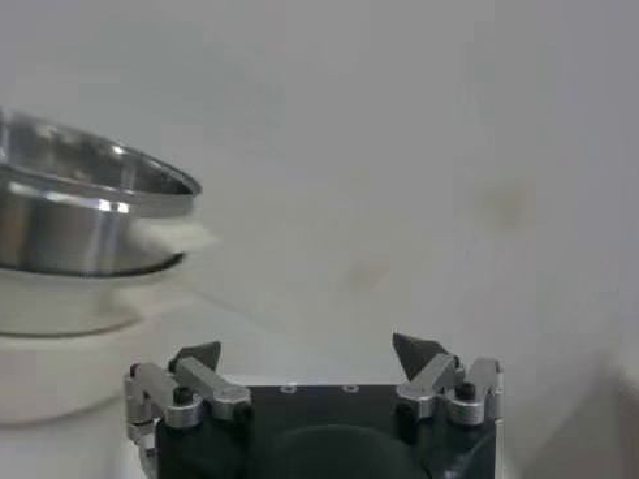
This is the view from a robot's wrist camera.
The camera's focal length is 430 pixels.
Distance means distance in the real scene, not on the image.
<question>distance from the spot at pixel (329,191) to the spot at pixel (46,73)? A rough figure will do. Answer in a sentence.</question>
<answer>In the real scene, the spot at pixel (329,191) and the spot at pixel (46,73) are separated by 22 inches, point to point.</answer>
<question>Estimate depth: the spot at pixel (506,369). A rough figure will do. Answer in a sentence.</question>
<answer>The camera is separated from the spot at pixel (506,369) by 25 inches.</answer>
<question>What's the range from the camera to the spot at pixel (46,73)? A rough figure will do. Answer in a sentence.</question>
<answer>The distance from the camera to the spot at pixel (46,73) is 29 inches.</answer>
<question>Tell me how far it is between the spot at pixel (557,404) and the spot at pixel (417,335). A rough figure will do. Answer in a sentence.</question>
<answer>Taking depth into account, the spot at pixel (557,404) and the spot at pixel (417,335) are 9 inches apart.</answer>
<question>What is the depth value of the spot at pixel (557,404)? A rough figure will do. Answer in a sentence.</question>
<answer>In camera coordinates, the spot at pixel (557,404) has a depth of 25 inches.</answer>
